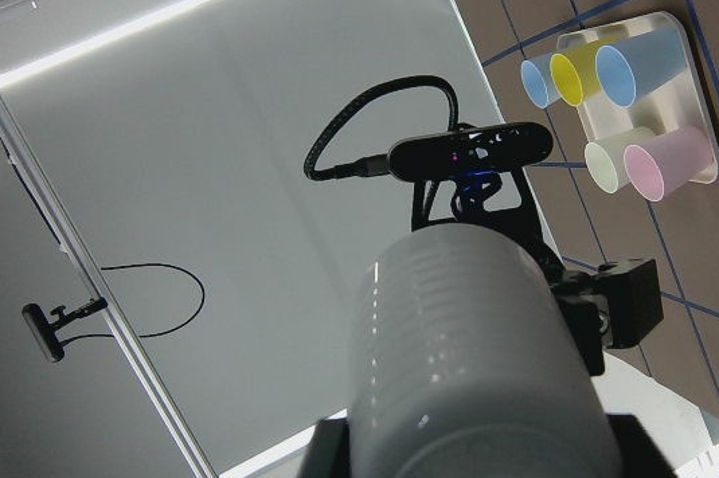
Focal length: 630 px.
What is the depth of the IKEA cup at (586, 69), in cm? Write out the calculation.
Real span ~ 6.4 cm
Edges: (580, 46), (593, 92)
Span in the image = sqrt((593 - 580)**2 + (92 - 46)**2) = 48 px
Distance from the camera = focal length * real span / span in the image = 630 * 6.4 / 48 = 84.0 cm
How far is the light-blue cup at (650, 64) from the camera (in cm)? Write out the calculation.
Real span ~ 9.7 cm
Edges: (601, 81), (682, 54)
Span in the image = sqrt((682 - 601)**2 + (81 - 54)**2) = 85 px
Distance from the camera = focal length * real span / span in the image = 630 * 9.7 / 85 = 71.9 cm
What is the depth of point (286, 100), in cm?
182.1
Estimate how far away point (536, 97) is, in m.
0.991
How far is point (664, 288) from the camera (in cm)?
104.6
